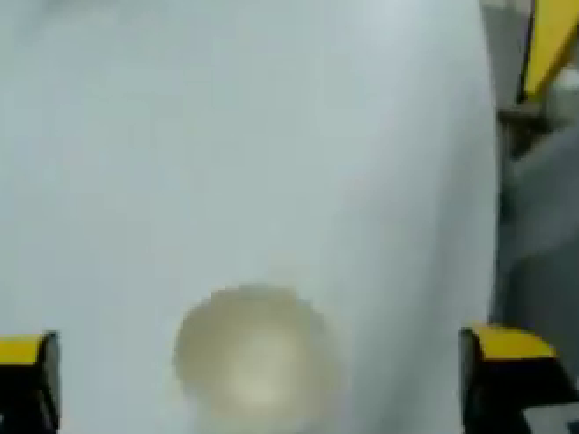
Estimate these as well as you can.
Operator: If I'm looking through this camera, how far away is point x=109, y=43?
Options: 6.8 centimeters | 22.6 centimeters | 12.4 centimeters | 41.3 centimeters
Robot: 41.3 centimeters
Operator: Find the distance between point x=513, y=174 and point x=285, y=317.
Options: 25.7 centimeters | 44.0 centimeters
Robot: 25.7 centimeters
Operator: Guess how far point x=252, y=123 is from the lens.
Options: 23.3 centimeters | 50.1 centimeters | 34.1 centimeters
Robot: 34.1 centimeters
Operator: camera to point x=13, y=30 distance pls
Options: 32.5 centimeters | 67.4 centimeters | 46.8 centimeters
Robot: 46.8 centimeters
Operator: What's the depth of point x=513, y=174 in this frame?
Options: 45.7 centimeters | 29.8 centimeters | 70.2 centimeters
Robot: 29.8 centimeters
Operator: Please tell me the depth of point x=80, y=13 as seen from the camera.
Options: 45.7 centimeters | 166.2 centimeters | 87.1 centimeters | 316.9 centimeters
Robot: 45.7 centimeters
